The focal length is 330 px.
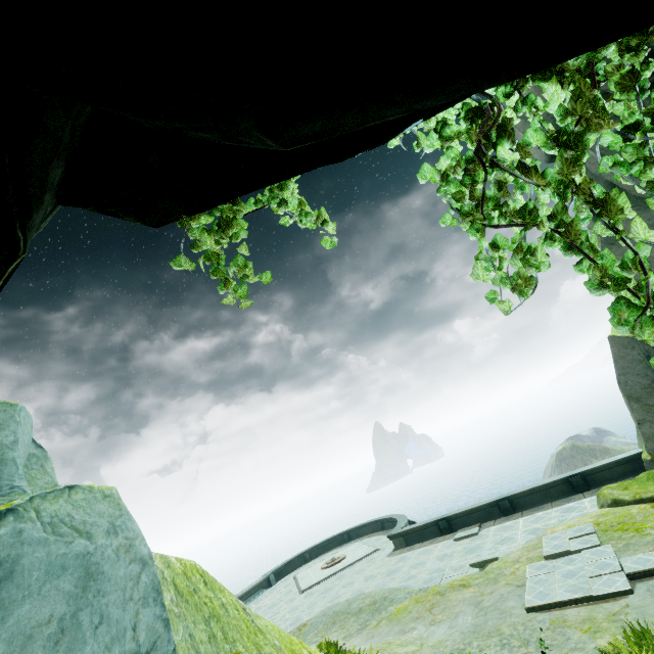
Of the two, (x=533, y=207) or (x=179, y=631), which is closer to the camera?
(x=533, y=207)

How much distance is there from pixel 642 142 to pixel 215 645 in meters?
6.94

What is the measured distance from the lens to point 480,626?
27.8ft

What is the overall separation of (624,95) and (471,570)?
52.2 ft

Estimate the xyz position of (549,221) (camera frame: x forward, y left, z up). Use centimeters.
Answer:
(245, -167, 79)

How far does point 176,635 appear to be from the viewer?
4.09 meters

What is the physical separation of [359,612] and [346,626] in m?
0.77

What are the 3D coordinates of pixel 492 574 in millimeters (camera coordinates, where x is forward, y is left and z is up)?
(10914, -5508, -8271)

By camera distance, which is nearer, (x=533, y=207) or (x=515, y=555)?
(x=533, y=207)

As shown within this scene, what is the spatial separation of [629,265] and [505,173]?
1.04 metres

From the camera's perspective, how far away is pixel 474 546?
1553cm

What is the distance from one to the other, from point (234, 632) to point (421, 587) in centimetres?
1203

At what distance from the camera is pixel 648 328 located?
6.50 feet

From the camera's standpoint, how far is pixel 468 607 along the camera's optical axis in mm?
9648

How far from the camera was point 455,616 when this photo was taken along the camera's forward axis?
947cm

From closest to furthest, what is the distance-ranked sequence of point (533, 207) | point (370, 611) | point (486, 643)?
point (533, 207)
point (486, 643)
point (370, 611)

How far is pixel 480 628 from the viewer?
838cm

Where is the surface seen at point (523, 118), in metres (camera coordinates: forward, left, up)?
(16.09, -9.68, 10.28)

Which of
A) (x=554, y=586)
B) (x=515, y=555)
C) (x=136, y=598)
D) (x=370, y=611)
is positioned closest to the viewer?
(x=136, y=598)

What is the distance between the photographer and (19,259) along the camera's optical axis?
1.71m

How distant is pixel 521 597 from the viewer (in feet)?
29.3

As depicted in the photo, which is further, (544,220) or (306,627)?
(306,627)

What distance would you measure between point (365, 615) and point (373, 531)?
1720 centimetres
